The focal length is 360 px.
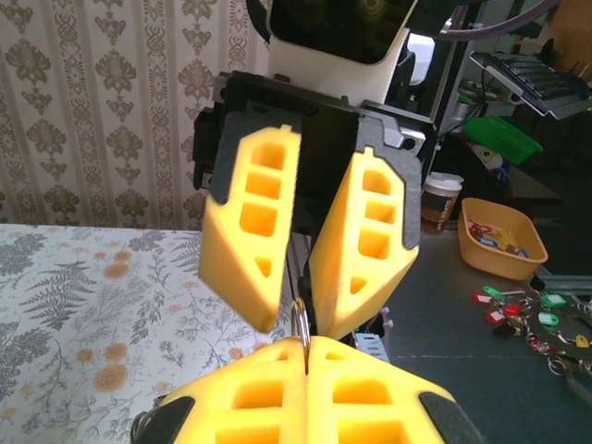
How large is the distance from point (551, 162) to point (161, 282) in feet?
12.864

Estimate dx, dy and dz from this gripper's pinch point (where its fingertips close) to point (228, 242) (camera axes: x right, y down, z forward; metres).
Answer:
(-0.021, -0.029, 0.007)

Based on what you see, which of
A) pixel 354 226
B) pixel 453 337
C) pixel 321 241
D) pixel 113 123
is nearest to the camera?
pixel 354 226

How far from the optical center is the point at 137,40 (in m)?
0.615

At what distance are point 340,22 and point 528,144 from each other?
139.9cm

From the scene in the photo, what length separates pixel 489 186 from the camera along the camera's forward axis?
120.6cm

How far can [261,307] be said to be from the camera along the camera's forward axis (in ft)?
0.317

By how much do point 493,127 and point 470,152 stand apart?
12.6cm

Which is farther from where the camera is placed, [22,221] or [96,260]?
[22,221]

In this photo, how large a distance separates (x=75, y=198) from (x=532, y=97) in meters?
0.901

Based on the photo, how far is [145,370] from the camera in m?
0.475

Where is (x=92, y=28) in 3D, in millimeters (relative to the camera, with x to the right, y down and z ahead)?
(-347, -326, 598)

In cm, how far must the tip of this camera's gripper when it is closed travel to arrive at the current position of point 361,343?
50.5

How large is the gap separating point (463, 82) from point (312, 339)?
809 millimetres

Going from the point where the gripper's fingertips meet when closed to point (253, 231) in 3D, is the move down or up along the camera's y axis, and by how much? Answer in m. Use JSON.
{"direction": "up", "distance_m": 0.031}

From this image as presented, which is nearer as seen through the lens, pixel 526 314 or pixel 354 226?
pixel 354 226

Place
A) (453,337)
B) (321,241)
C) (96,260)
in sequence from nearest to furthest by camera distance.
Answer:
(321,241) → (453,337) → (96,260)

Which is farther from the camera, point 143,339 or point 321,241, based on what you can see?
point 143,339

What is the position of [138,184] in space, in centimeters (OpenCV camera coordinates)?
(-33.9, -8.0, 75.6)

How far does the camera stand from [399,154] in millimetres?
134

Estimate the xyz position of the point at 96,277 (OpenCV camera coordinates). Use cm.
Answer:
(-34.5, 9.3, 60.9)

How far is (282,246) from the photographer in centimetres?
10.4

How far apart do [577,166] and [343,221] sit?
14.039ft

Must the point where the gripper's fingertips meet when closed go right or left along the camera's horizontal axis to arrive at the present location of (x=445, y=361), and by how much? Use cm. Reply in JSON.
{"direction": "right", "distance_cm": 22.5}

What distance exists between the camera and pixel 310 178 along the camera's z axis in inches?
6.33

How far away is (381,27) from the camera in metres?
0.121

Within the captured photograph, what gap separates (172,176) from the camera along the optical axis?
2.474 ft
